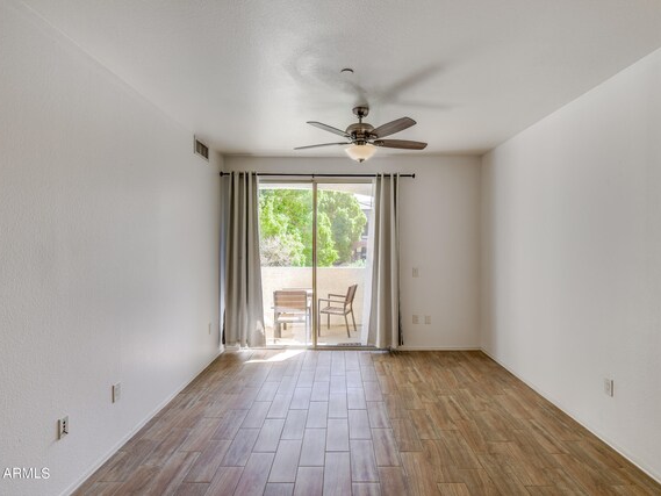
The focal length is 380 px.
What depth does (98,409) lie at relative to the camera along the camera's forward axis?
2368 millimetres

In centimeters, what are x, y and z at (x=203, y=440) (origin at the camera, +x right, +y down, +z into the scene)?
(-88, 134, 266)

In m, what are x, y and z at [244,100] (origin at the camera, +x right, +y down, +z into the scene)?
(-0.67, -1.15, 2.98)

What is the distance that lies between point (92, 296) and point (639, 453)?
3.46 m

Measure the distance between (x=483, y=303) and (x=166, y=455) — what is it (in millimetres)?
3843

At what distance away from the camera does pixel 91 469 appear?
2274mm

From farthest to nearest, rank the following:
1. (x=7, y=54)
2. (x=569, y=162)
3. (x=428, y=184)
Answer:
(x=428, y=184) → (x=569, y=162) → (x=7, y=54)

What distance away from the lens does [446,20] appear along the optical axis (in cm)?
189

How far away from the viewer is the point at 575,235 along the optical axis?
2936mm

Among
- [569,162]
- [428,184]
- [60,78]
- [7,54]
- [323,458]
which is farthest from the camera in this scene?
[428,184]

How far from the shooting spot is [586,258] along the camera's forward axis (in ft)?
9.22

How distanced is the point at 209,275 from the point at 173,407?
5.35ft

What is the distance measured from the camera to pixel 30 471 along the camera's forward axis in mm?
1857

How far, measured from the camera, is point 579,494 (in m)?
2.05

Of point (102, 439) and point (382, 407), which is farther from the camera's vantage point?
point (382, 407)

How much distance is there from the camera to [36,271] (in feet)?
6.22

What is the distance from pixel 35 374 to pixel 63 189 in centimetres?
95

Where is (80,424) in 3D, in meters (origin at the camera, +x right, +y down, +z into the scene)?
(-1.43, 1.01, 2.21)

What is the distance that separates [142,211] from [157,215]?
252 mm

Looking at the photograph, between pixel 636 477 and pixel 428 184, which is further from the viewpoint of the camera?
pixel 428 184

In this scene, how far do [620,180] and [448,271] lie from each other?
257cm

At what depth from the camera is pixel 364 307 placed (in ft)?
16.2

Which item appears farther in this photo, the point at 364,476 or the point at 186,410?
the point at 186,410
